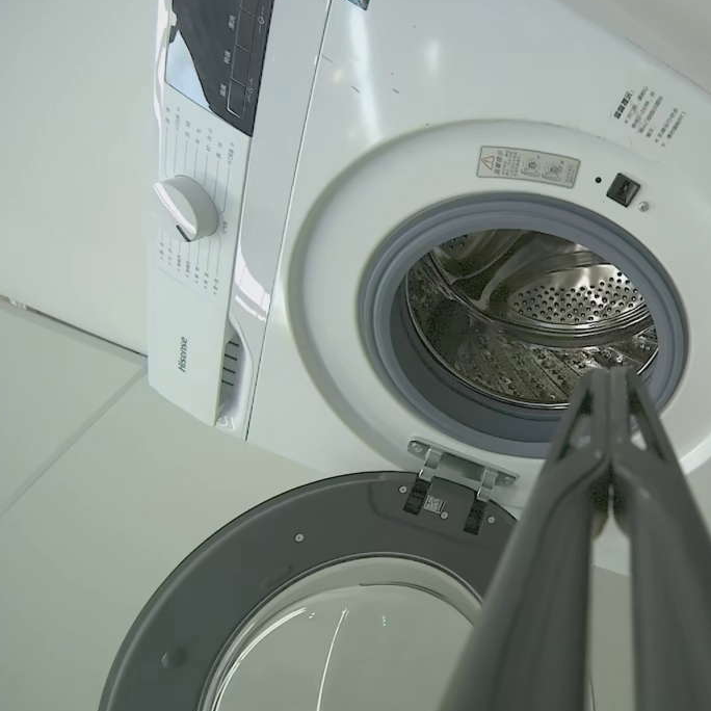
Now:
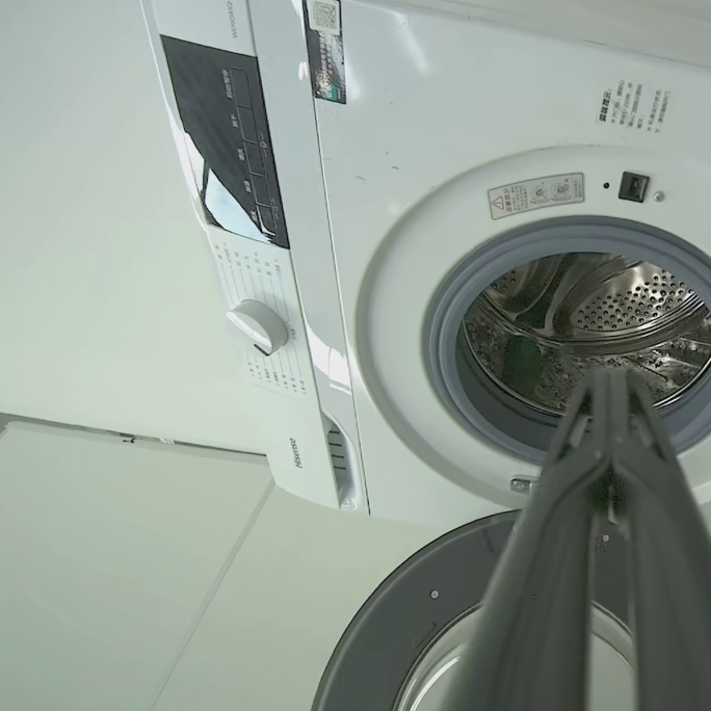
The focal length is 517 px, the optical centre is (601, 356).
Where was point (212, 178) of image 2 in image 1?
[178, 36]
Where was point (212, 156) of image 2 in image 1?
[194, 13]
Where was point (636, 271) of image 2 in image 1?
[585, 272]
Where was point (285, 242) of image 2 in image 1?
[248, 128]
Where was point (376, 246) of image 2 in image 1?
[347, 164]
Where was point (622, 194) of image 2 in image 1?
[610, 193]
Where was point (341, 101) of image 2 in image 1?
[361, 5]
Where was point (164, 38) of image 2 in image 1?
out of view
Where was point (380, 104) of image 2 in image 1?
[401, 23]
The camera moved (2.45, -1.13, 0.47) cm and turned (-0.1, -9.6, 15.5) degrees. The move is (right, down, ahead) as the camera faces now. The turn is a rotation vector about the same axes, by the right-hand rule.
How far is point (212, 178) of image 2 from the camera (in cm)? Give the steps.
In image 1: (178, 36)
Lens distortion: too large to triangulate
Depth ~ 41.5 cm
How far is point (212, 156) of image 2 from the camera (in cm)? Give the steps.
In image 1: (194, 13)
Lens distortion: too large to triangulate
Depth ~ 40.2 cm
